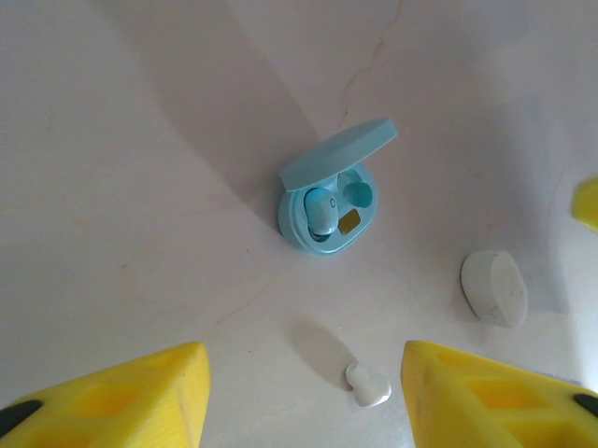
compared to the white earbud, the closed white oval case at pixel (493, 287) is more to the right in this shot.
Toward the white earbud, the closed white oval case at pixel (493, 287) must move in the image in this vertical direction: down.
